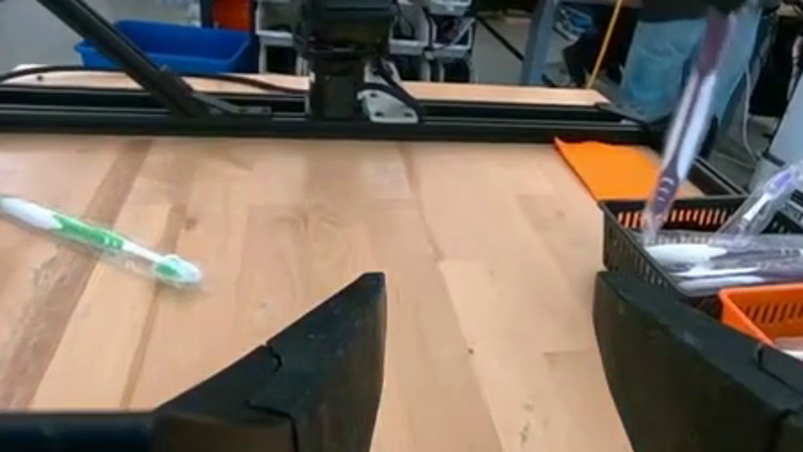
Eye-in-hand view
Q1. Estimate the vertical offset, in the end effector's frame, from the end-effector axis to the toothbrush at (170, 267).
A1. Down: 11.8 centimeters

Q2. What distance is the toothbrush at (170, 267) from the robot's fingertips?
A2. Approximately 31.7 centimeters

